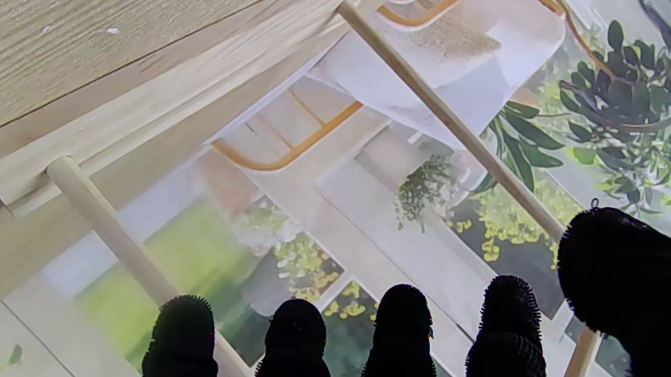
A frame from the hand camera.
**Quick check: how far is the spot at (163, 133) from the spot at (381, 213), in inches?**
Looks like 10 inches.

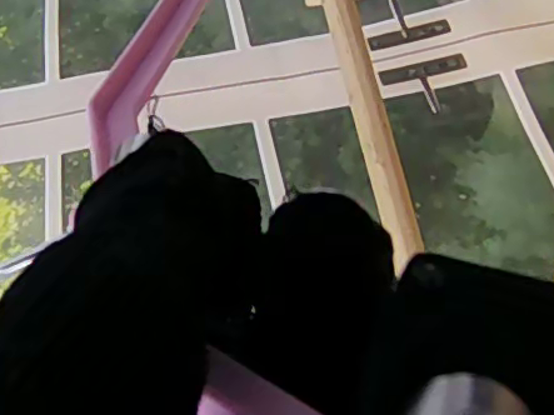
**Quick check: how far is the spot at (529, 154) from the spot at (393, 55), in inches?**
Looks like 6 inches.

